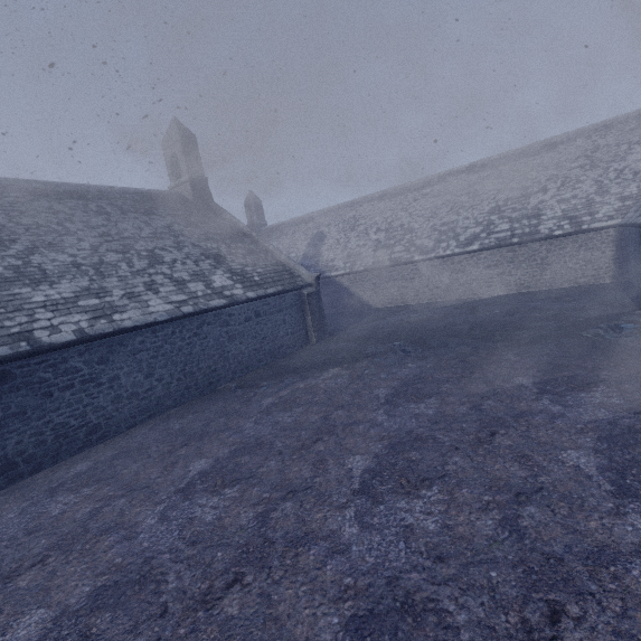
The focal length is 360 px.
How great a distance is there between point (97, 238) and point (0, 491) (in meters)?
8.46

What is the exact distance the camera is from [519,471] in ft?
17.3

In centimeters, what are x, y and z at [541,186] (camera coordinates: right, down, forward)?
(1338, -815, 2143)

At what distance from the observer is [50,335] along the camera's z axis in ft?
29.6

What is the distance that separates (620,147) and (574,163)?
2197mm

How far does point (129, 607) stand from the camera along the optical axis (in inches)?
168

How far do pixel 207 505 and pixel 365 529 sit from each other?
2750mm

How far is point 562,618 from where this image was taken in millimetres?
3245

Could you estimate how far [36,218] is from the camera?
1242 cm

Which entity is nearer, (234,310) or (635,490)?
(635,490)

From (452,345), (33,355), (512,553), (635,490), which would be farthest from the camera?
(452,345)

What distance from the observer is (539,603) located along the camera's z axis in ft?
11.2

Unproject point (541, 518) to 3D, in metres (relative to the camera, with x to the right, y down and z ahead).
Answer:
(2.66, 2.37, 4.36)

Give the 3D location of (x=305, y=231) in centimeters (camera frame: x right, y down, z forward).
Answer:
(-138, -840, 3322)

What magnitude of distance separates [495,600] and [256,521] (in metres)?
3.19

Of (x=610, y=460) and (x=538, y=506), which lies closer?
(x=538, y=506)

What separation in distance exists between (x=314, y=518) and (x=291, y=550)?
0.60m

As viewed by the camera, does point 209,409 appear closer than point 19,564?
No

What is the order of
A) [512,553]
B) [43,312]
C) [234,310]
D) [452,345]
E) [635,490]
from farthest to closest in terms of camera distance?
[234,310] → [452,345] → [43,312] → [635,490] → [512,553]

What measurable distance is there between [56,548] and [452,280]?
21.9 metres

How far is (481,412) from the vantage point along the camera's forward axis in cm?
729

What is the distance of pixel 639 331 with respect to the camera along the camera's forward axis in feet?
33.4

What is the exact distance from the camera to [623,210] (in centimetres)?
1770
